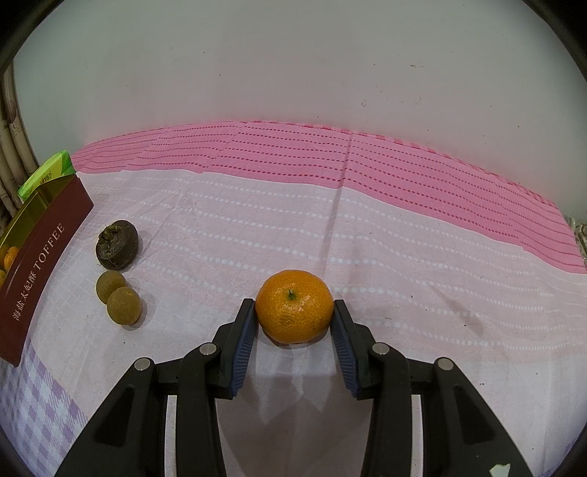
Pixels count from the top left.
Prompt: If the picture were rotated 270 degrees clockwise, would the dark brown wrinkled fruit near (117,247) appear above or below the orange near (294,305)?
A. above B. below
Response: B.

Prompt: For a viewer looking at a mirror reflection of this photo, which item sits on the left-hand side, the orange near (294,305) or the small round fruit near (123,305)?
A. the small round fruit B. the orange
Response: B.

Prompt: If the camera had to dodge the small round fruit near (123,305), which way should it dodge, right or left?
A. left B. right
Response: B.

